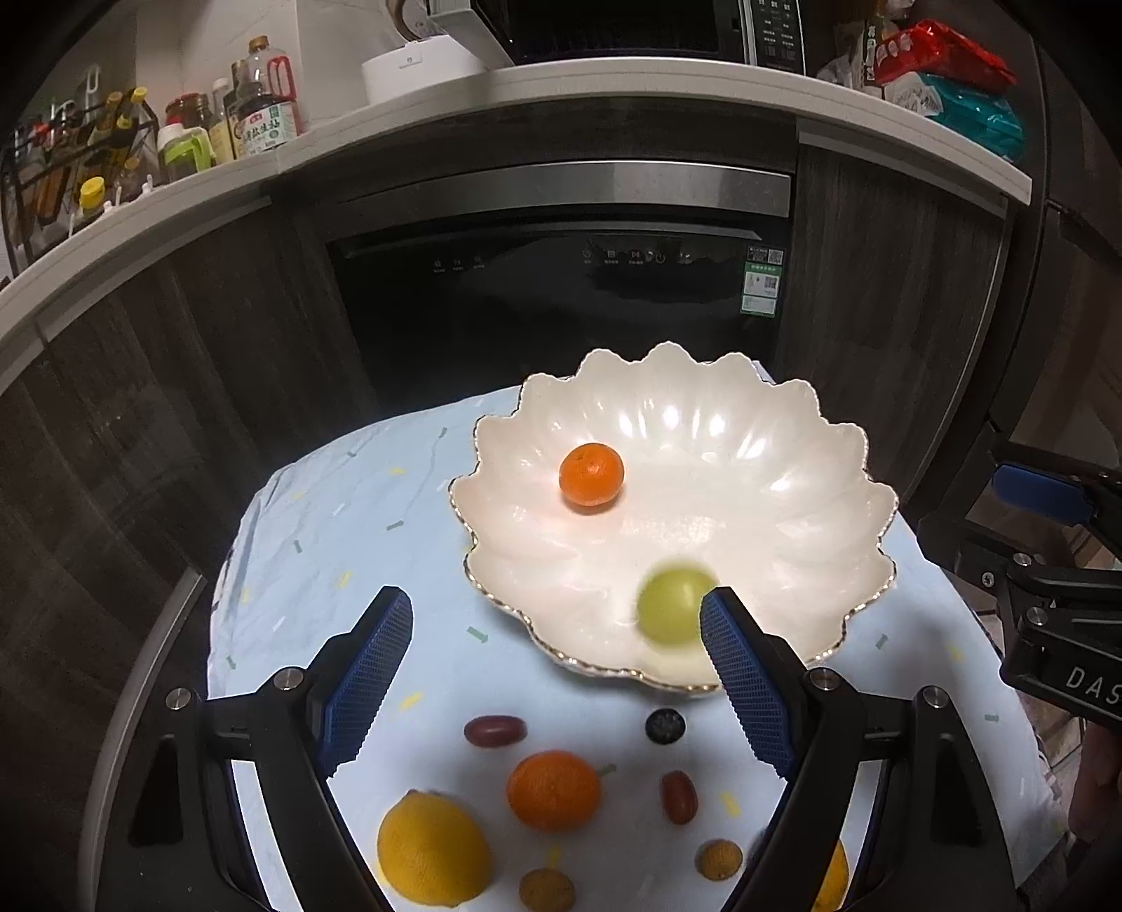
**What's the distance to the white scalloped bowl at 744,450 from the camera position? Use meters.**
0.328 m

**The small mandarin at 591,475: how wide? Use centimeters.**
4.5 cm

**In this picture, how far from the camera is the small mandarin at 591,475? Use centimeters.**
28.6 cm

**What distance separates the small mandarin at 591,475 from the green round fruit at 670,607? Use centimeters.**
11.0 cm

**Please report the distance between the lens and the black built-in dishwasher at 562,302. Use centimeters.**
49.5 cm

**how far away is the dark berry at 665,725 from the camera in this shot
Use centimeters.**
19.6 cm

